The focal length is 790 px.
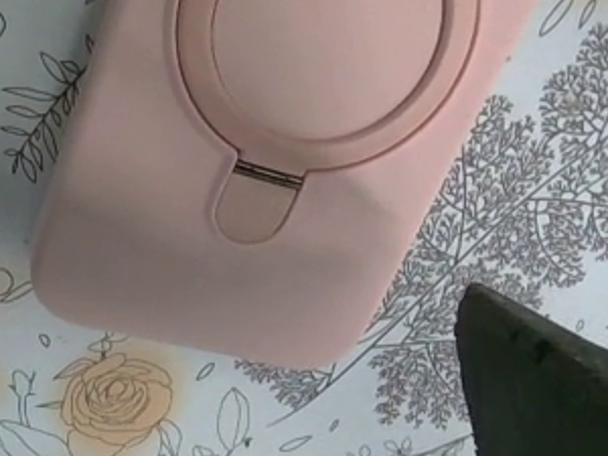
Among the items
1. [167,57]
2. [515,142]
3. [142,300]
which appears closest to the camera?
[167,57]

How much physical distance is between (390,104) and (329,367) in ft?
0.25

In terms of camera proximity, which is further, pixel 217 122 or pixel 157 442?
pixel 157 442

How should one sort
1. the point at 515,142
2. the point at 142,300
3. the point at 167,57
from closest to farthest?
1. the point at 167,57
2. the point at 142,300
3. the point at 515,142

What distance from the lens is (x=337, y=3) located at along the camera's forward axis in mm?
142

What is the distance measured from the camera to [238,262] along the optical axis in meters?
0.16

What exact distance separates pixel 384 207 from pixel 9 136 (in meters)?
0.08

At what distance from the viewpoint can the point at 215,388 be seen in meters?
0.19

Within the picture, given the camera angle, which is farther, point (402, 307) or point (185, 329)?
point (402, 307)

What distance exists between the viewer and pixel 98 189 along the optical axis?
14.7 centimetres

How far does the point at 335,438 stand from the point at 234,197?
89 mm

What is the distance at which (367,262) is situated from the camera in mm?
171

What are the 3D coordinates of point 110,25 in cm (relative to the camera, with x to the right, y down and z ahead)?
(-3.4, -3.5, 13.4)

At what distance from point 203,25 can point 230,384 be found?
0.309ft

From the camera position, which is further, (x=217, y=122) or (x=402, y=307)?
(x=402, y=307)

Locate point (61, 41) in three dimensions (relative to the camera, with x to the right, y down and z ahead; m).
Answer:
(-0.045, -0.034, 0.141)

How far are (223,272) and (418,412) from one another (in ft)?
0.27

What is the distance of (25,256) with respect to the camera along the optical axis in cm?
16.1

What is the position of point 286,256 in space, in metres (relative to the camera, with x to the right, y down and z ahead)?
(-0.004, 0.006, 0.165)

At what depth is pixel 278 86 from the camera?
0.15 meters

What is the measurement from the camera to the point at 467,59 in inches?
6.01

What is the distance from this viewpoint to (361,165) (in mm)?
158

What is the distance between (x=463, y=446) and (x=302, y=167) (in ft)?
0.38
